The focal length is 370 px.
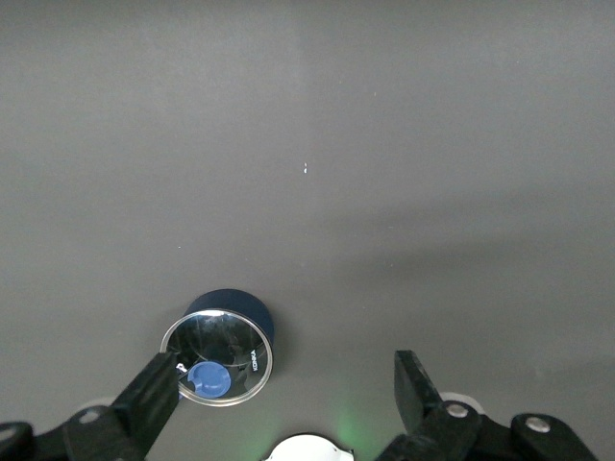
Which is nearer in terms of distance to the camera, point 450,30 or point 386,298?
point 450,30

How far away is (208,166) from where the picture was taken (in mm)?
567

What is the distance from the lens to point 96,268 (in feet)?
2.01

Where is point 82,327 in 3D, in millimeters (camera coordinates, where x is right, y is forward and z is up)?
(-398, 643, -163)

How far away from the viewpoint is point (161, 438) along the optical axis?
2.339 feet

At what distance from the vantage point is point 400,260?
0.61 meters

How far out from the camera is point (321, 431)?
712 mm

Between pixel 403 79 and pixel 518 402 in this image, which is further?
pixel 518 402

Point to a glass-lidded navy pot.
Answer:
(224,346)

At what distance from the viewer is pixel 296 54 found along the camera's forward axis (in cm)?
52.3

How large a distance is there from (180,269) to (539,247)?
1.953ft

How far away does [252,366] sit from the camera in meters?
0.57

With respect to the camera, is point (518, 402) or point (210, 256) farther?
point (518, 402)

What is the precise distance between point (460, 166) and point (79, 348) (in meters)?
0.72

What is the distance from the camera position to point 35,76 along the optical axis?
1.732 ft

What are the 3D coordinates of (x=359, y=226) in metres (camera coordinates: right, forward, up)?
(0.079, 0.597, 0.013)

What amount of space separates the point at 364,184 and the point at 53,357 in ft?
2.05

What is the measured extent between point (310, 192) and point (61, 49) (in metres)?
0.41

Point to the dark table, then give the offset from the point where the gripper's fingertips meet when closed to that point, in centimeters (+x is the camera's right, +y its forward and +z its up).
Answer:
(384, 145), offset (12.2, 39.7, 19.7)
